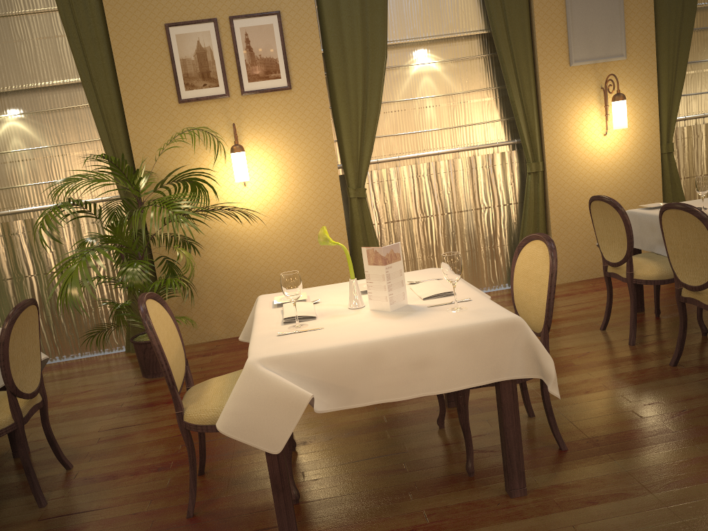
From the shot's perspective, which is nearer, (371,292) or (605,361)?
(371,292)

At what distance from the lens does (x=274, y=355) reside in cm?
219

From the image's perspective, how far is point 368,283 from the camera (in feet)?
8.55

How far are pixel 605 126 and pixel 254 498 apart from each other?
445 centimetres

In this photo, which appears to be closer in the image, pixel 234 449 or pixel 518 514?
pixel 518 514

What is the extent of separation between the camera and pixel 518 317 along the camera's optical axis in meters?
2.27

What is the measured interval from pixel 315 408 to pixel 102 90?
3.82m

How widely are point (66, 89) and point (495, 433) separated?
4.36 m

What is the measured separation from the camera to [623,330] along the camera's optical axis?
4164 millimetres

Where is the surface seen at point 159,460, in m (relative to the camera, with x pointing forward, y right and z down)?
(3.18, -1.01, 1.01)

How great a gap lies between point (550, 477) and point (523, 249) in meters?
1.02

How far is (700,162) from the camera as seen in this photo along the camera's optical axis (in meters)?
5.80

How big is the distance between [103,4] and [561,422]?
4.47 m

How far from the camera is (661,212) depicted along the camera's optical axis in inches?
129

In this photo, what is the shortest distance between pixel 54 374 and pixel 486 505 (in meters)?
3.91

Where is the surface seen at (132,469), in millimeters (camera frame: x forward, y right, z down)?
(3123, -1129, 1041)

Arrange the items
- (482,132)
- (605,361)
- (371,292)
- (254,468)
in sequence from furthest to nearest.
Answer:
(482,132) → (605,361) → (254,468) → (371,292)

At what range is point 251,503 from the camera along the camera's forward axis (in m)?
2.66

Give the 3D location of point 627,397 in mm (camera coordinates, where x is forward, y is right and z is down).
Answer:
(3164, 1411, 683)

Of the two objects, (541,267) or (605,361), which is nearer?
(541,267)

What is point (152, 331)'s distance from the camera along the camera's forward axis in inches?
96.9

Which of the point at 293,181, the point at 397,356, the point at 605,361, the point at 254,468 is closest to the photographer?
the point at 397,356

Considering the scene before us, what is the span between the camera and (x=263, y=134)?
5100 millimetres
